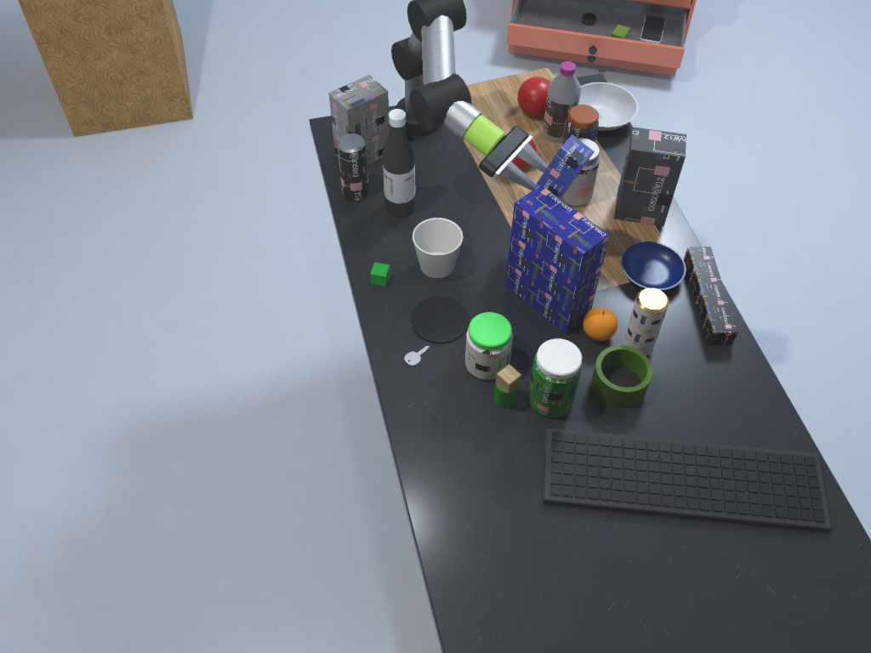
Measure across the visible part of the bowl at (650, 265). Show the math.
Physical span ≈ 11.6 cm
Opposite edges: (622, 265), (685, 265)
Span in pixels = 685 - 622 = 63 px
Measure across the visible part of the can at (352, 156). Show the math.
Physical span ≈ 13.6 cm
Opposite edges: (350, 133), (356, 200)
Span in pixels = sqrt((356 - 350)^2 + (200 - 133)^2) = 67 px
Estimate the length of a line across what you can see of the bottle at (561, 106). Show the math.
Physical span ≈ 17.5 cm
Opposite edges: (555, 142), (569, 61)
Span in pixels = sqrt((569 - 555)^2 + (142 - 61)^2) = 82 px
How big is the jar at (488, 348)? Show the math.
Physical span ≈ 11.6 cm
Opposite edges: (486, 379), (491, 312)
Span in pixels = sqrt((491 - 486)^2 + (379 - 312)^2) = 67 px
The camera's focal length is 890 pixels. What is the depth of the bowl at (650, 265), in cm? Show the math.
Distance from the camera = focal length * physical span / span in pixels = 890 * 11.6 / 63 = 163.9 cm
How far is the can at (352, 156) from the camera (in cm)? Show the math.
Distance from the camera = focal length * physical span / span in pixels = 890 * 13.6 / 67 = 180.7 cm
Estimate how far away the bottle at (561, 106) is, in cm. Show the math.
Distance from the camera = focal length * physical span / span in pixels = 890 * 17.5 / 82 = 189.9 cm
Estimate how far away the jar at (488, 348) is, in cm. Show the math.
Distance from the camera = focal length * physical span / span in pixels = 890 * 11.6 / 67 = 154.1 cm
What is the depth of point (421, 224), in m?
1.617
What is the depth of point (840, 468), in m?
2.153
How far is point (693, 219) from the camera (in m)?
2.646
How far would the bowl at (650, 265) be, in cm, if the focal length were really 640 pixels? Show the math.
Distance from the camera = focal length * physical span / span in pixels = 640 * 11.6 / 63 = 117.8 cm
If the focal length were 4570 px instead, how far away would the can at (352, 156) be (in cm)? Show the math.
Distance from the camera = focal length * physical span / span in pixels = 4570 * 13.6 / 67 = 927.6 cm
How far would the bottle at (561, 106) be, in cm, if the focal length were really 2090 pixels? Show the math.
Distance from the camera = focal length * physical span / span in pixels = 2090 * 17.5 / 82 = 446.0 cm
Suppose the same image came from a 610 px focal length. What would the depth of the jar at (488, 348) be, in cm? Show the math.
Distance from the camera = focal length * physical span / span in pixels = 610 * 11.6 / 67 = 105.6 cm
